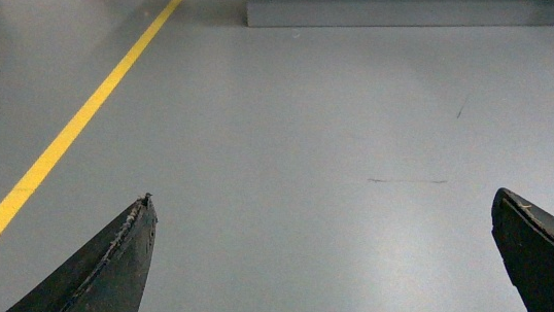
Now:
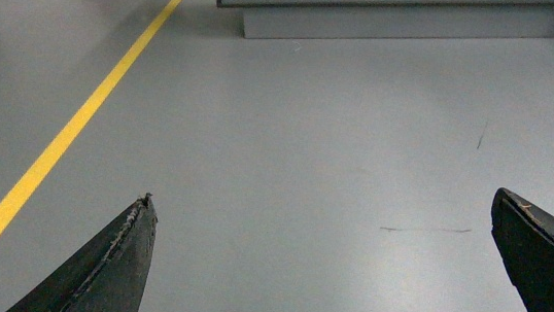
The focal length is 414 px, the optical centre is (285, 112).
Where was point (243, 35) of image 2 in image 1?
[246, 24]
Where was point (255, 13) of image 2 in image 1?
[258, 3]
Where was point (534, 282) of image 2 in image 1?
on the gripper
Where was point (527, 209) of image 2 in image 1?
on the gripper
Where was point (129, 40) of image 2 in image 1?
[140, 29]
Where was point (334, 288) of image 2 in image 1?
[330, 227]
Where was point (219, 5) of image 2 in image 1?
out of view
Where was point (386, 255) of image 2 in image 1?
[375, 202]
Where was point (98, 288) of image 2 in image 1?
on the gripper
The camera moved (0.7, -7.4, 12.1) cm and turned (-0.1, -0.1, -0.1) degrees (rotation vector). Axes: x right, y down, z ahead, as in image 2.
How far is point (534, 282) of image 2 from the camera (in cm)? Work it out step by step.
In image 1: it moves with the camera, so can't triangulate
Depth: about 8.4 cm
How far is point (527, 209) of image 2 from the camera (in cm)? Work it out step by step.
In image 1: it moves with the camera, so can't triangulate
Depth: about 8.8 cm
